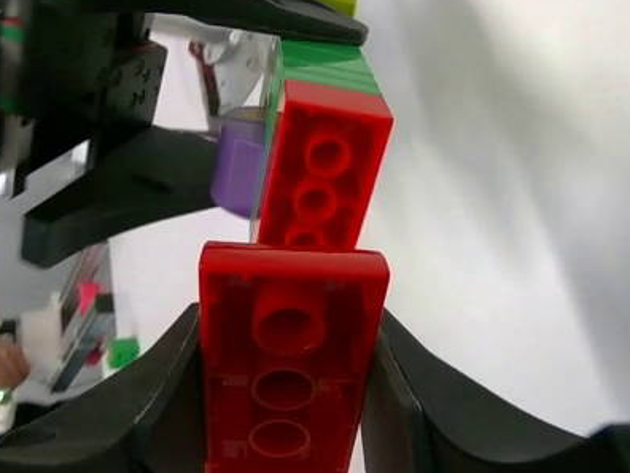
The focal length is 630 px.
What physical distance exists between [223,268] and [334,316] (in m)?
0.022

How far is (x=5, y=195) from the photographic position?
0.211 m

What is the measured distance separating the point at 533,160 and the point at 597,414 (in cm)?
10.7

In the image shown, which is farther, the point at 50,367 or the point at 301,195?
the point at 50,367

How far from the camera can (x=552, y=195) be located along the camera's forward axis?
0.871ft

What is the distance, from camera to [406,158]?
34.7 centimetres

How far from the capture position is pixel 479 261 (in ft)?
0.983

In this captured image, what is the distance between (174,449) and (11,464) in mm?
51

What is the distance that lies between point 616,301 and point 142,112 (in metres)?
0.209

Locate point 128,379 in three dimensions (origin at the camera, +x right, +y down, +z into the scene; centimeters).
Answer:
(-2.9, 2.2, 9.5)

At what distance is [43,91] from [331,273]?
0.443ft

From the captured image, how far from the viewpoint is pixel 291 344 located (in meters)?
0.114

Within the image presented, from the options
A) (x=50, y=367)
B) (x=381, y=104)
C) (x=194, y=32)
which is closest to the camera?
(x=381, y=104)

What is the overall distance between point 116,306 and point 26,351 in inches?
12.66

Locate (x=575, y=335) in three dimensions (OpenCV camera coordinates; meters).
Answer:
(0.104, 0.040, 0.254)

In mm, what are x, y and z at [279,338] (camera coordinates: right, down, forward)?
(-7, 18, 114)

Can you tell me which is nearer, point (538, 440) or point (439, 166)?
point (538, 440)

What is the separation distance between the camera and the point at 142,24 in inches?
9.90

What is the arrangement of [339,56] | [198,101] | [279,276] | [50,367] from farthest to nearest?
[50,367] → [198,101] → [339,56] → [279,276]

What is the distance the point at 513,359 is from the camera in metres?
0.281

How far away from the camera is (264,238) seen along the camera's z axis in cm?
19.8

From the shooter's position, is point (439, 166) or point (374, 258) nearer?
point (374, 258)

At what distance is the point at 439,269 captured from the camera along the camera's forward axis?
32.2 centimetres
